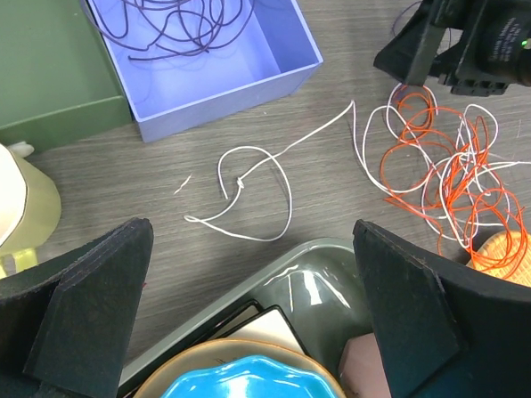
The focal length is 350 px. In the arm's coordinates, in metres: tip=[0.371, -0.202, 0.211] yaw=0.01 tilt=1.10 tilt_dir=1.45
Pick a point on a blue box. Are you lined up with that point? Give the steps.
Blue box: at (176, 94)
Going straight down, the gripper lands at: (204, 245)
Error right in the picture: about -0.032 m
Error up in the picture: about 0.144 m
Picture right, in the arm's axes = (cos(yaw), sin(yaw)) = (cos(0.01), sin(0.01)) = (1.000, 0.010)
Picture up, in the arm's axes = (-sin(yaw), cos(yaw)) = (-0.010, 1.000)
Move = error right * picture right + error up * picture up = -0.032 * (1.000, 0.010) + 0.144 * (-0.010, 1.000) = (-0.033, 0.144) m
New position = tip + move = (0.371, -0.202) + (-0.033, 0.144) = (0.338, -0.058) m
Distance to move = sqrt((-0.033)^2 + 0.144^2) = 0.148 m
Lined up (within 0.02 m)? 0.148 >= 0.02, so no
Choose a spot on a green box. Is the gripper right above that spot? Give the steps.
Green box: at (48, 91)
Going straight down, the gripper lands at: (204, 245)
Error right in the picture: about -0.146 m
Error up in the picture: about 0.136 m
Picture right, in the arm's axes = (cos(yaw), sin(yaw)) = (cos(0.01), sin(0.01)) = (1.000, 0.010)
Picture up, in the arm's axes = (-sin(yaw), cos(yaw)) = (-0.010, 1.000)
Move = error right * picture right + error up * picture up = -0.146 * (1.000, 0.010) + 0.136 * (-0.010, 1.000) = (-0.147, 0.135) m
New position = tip + move = (0.371, -0.202) + (-0.147, 0.135) = (0.224, -0.067) m
Distance to move = sqrt((-0.147)^2 + 0.135^2) = 0.200 m
Lined up (within 0.02 m)? 0.200 >= 0.02, so no
